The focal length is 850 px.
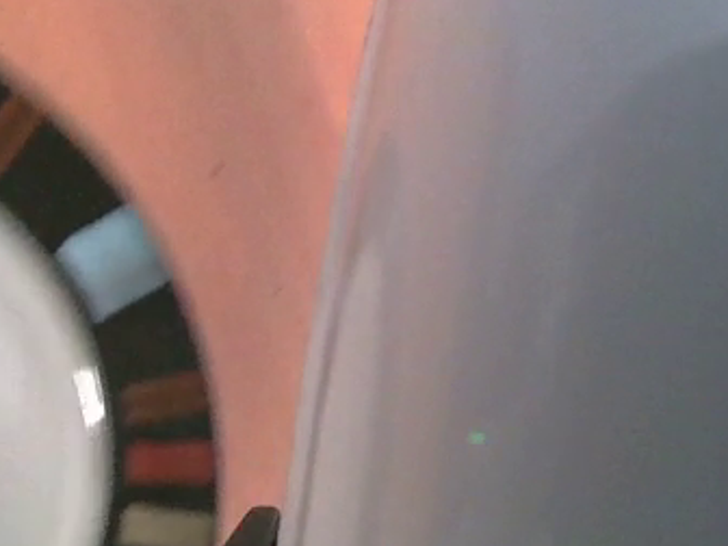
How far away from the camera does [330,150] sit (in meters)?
0.40

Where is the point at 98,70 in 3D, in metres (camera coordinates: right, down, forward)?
(-0.096, -0.074, 0.303)

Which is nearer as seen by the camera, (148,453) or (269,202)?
(148,453)

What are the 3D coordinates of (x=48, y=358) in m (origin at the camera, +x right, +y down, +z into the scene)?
(-0.090, 0.024, 0.241)

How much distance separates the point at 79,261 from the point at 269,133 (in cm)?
14.1

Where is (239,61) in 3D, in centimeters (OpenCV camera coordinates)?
(-5.5, -9.3, 36.9)

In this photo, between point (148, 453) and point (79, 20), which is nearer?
point (148, 453)

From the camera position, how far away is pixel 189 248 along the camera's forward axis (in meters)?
0.31

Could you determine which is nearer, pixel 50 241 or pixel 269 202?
pixel 50 241

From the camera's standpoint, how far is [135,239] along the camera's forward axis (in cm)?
26.1

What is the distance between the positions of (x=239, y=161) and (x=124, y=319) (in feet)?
0.38

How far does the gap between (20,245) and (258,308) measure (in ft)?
0.37

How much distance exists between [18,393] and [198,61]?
0.17 meters

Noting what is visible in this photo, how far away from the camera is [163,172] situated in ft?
1.03

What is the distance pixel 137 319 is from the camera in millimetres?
258

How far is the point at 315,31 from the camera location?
16.65 inches

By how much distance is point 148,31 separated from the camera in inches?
12.98

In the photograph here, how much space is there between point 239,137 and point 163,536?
17.3cm

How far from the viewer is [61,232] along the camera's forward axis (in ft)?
0.81

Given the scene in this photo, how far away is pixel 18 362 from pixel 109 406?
0.095 ft

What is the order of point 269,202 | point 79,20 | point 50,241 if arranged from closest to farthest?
point 50,241 → point 79,20 → point 269,202

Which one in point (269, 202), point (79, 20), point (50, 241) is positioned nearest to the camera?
point (50, 241)

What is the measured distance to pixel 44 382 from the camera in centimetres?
23.9
